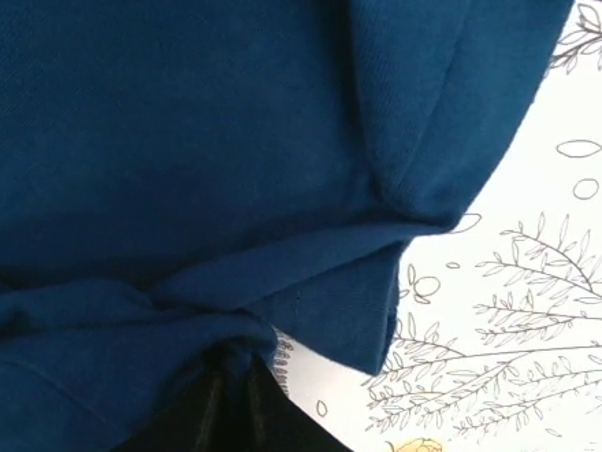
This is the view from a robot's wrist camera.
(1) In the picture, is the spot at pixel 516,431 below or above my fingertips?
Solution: below
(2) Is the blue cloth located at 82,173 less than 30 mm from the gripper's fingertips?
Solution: no
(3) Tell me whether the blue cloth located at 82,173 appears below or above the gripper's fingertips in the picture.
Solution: above
